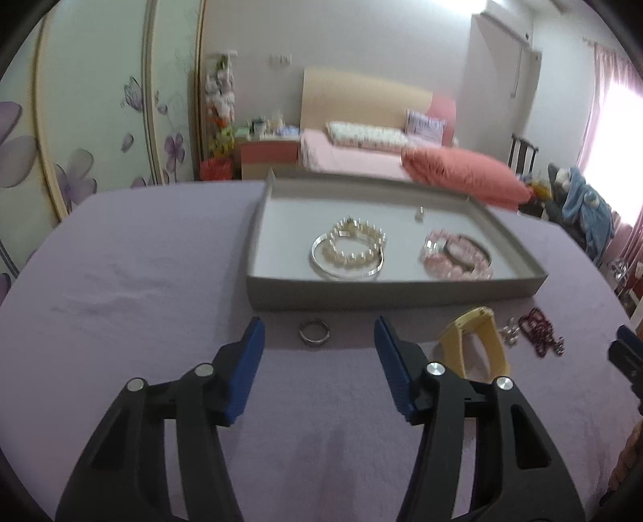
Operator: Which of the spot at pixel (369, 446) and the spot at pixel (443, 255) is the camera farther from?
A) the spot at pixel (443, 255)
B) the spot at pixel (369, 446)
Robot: A
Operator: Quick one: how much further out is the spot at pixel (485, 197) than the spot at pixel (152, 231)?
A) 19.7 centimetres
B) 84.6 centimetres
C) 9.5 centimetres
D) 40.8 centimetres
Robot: B
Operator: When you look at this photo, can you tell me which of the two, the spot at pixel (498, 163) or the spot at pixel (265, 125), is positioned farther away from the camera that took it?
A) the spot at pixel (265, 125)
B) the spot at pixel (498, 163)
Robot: A
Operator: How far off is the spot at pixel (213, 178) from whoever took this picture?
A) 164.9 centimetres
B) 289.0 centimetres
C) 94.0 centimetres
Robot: A
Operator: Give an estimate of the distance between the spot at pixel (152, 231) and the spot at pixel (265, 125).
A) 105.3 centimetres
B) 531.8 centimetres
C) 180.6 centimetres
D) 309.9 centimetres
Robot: C
